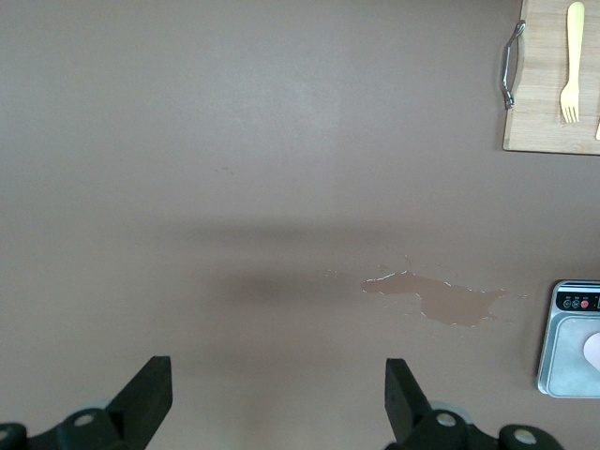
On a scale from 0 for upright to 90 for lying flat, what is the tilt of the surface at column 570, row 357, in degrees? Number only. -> 89
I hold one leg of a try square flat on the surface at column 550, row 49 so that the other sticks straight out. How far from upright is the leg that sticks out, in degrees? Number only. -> 4
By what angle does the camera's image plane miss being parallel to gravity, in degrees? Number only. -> 79
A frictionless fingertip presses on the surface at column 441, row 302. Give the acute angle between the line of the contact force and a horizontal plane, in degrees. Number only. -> 90
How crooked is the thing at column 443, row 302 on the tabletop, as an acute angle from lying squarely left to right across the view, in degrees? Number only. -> 12
